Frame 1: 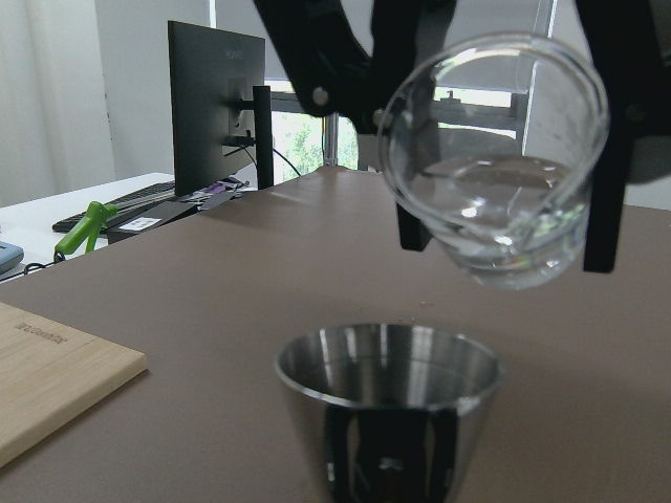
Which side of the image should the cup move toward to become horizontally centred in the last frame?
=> left
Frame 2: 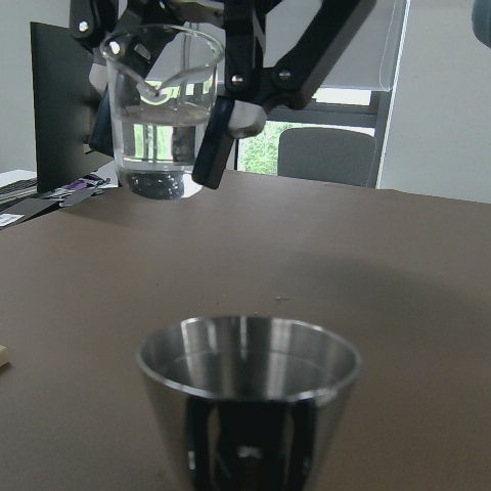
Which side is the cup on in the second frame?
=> left
